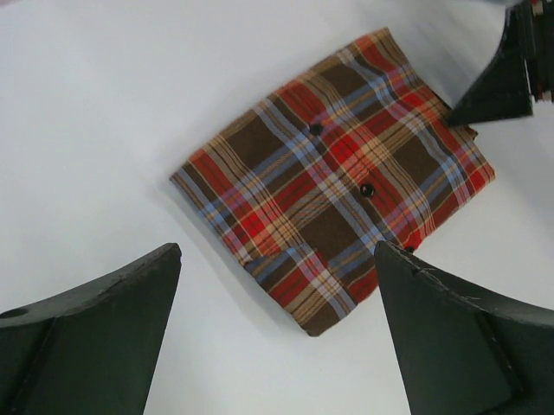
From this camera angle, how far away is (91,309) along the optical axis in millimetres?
78

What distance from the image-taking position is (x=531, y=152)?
16.51 inches

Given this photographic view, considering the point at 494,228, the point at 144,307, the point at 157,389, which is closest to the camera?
the point at 144,307

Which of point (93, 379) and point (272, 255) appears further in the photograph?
point (272, 255)

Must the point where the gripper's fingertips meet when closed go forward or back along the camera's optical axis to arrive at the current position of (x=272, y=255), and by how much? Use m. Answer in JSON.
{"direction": "forward", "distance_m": 0.169}

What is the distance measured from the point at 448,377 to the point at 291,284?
234 mm

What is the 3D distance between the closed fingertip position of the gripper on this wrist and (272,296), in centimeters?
17.3

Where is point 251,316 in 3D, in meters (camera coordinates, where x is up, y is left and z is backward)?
(-0.104, 0.029, -0.331)

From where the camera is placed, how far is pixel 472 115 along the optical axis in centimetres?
35.2

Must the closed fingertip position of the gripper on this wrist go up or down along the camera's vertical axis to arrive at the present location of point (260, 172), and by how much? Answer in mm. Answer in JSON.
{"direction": "up", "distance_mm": 56}

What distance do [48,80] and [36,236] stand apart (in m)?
0.172

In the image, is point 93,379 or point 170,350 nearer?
point 93,379

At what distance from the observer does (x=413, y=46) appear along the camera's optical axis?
0.428 m

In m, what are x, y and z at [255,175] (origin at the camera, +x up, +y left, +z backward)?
(0.036, 0.025, -0.332)

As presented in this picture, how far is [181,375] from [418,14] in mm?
521

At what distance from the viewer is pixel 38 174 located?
1.093 feet

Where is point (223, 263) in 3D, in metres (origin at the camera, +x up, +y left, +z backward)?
(-0.053, 0.058, -0.339)

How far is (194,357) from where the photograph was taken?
0.315 metres

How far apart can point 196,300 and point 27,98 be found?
282 millimetres

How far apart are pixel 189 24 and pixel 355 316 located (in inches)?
15.22

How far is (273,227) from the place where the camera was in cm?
32.4

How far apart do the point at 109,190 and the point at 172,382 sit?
0.198 m

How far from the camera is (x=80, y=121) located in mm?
351

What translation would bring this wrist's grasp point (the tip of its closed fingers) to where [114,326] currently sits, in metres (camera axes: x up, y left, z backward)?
(-0.014, 0.043, 0.060)

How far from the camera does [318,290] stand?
0.317m

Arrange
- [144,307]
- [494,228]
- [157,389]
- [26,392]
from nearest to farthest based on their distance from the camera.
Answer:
[26,392], [144,307], [157,389], [494,228]

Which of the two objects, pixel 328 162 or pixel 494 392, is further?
pixel 328 162
